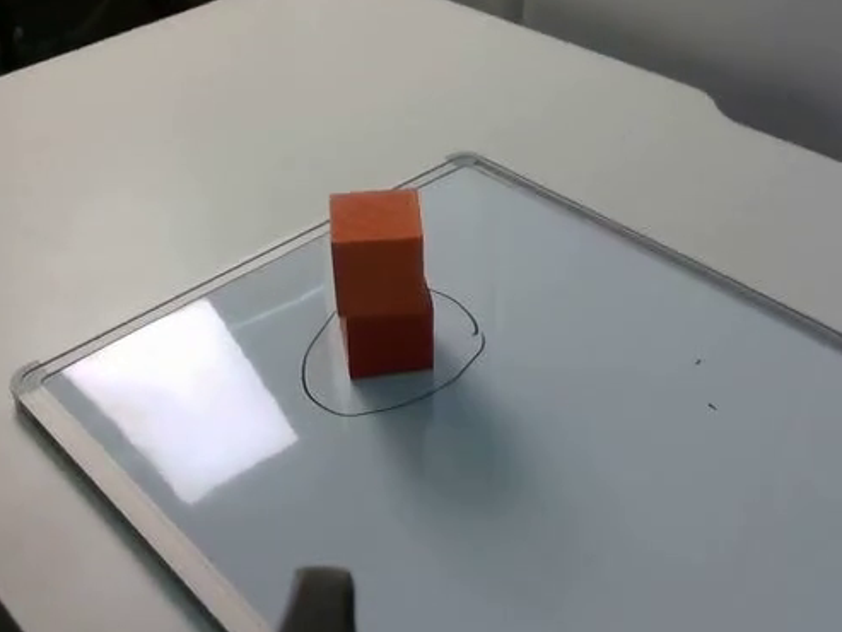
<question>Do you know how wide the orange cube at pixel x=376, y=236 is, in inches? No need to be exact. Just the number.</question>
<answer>2</answer>
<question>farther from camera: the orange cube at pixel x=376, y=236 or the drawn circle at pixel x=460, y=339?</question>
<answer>drawn circle</answer>
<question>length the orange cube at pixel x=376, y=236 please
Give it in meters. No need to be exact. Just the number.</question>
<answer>0.07</answer>
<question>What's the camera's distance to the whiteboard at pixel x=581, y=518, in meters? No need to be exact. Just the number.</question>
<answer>0.52</answer>
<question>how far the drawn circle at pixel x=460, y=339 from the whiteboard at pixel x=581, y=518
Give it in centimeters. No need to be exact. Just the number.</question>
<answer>15</answer>
